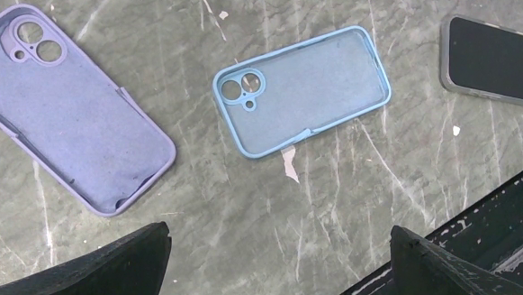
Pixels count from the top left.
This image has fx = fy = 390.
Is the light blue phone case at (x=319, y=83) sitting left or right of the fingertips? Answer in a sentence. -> To center on the light blue phone case at (x=319, y=83), the arm must translate right.
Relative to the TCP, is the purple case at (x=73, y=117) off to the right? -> No.
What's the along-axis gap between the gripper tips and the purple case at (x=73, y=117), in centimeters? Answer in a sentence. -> The forward offset of the purple case at (x=73, y=117) from the gripper's fingertips along the tool axis is 13.3 cm.
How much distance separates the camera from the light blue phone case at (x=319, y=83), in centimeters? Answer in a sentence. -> From the lens, the light blue phone case at (x=319, y=83) is about 33.9 cm away.
